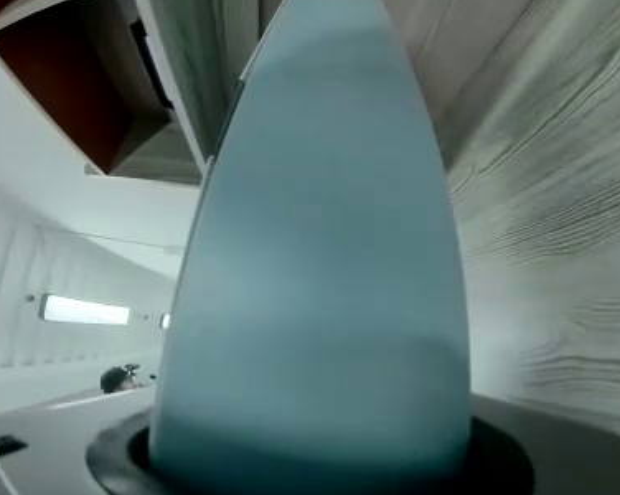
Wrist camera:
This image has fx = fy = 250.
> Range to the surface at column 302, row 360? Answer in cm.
6.0 cm
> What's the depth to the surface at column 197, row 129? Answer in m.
0.232 m
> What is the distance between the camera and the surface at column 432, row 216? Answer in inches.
3.1 in
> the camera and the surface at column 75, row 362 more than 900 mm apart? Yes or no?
yes
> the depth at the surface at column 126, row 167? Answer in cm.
36.8 cm
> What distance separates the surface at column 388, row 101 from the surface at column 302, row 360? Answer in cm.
10.5 cm
